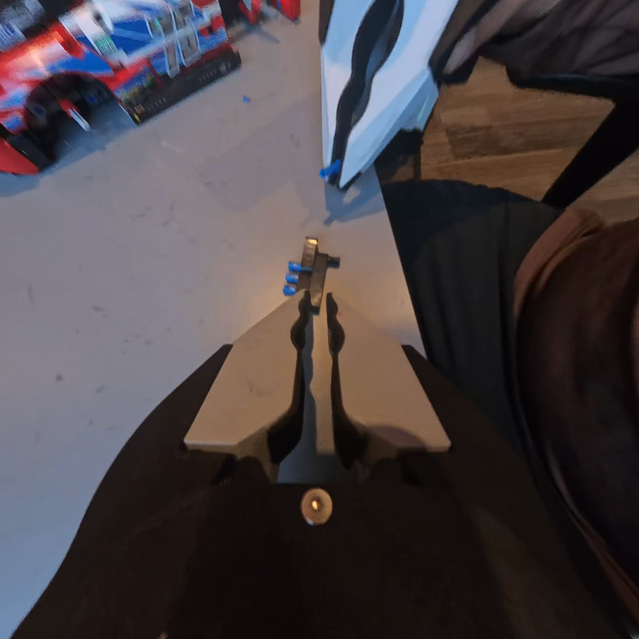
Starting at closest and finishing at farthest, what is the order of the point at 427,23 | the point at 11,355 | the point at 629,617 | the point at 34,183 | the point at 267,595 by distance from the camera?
the point at 267,595 → the point at 427,23 → the point at 11,355 → the point at 34,183 → the point at 629,617

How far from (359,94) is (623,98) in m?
0.278

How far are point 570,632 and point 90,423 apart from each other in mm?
196

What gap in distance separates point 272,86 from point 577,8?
0.669ft

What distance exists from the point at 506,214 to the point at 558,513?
282 millimetres

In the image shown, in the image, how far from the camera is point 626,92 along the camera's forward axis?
0.234 meters

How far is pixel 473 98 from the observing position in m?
1.126

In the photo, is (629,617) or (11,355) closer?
(11,355)

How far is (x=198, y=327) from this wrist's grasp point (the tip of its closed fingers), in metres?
0.077

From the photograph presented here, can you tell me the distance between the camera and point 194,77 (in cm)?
20.0

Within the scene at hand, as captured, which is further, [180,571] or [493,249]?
[493,249]

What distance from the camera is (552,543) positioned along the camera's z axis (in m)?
0.049

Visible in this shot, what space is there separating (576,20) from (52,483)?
0.417 meters

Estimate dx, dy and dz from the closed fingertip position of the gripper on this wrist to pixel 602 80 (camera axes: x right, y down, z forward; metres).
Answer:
(0.240, -0.188, 0.075)

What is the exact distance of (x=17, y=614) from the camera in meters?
0.125

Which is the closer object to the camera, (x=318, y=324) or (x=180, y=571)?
(x=180, y=571)

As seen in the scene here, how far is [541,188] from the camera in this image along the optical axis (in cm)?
101.9

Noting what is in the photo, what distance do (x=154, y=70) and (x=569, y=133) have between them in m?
1.556

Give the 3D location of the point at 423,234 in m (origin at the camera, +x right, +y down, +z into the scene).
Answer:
(0.111, -0.090, 0.285)

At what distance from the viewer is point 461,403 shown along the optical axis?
74mm

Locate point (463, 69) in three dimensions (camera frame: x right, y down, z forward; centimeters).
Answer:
(10.9, -18.9, 20.2)

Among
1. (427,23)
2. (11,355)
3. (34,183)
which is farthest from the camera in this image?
(34,183)

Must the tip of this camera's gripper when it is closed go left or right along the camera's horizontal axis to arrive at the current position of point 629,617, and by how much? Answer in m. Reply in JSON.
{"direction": "right", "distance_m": 0.243}

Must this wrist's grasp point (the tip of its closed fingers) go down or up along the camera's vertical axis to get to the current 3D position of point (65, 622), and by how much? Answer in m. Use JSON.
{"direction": "down", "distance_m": 0.058}

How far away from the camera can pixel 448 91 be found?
113.0 cm

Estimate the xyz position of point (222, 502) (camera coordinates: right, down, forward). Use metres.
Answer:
(-0.018, 0.034, 0.050)

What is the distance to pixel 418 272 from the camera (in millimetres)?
277
